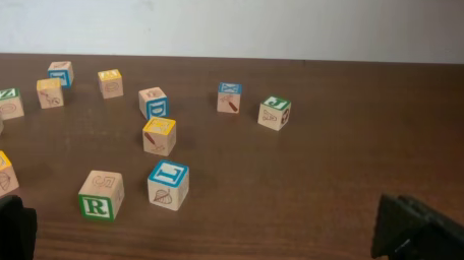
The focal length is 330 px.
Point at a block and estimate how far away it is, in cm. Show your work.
Pixel: (102, 193)
Opposite edges: (99, 220), (102, 171)
Span in pixels = sqrt((102 - 99)**2 + (220 - 171)**2) = 49 px
True span ~ 4.3 cm
Depth = focal length * true span / span in pixels = 330 * 4.3 / 49 = 29.0 cm
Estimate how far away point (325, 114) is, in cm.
46.0
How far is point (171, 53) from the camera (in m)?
0.63
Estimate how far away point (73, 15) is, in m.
0.60
